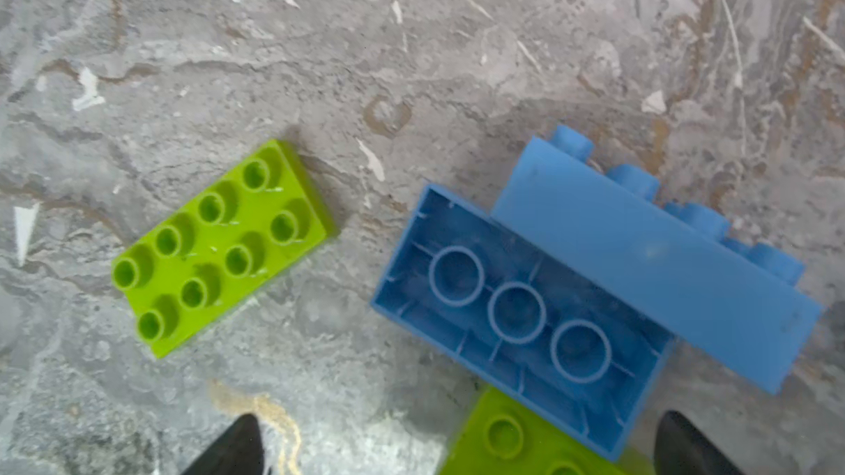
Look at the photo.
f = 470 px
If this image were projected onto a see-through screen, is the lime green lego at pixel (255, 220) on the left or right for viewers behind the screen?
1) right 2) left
1
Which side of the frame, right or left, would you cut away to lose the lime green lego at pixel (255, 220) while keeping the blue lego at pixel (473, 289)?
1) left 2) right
1
